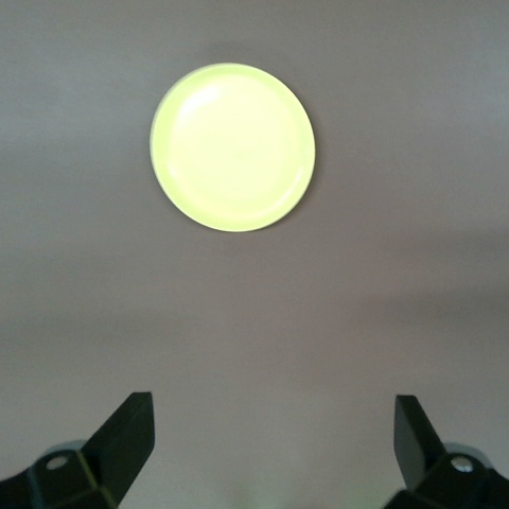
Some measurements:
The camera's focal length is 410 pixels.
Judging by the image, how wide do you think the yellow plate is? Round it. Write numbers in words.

nineteen centimetres

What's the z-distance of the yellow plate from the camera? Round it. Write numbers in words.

forty-seven centimetres

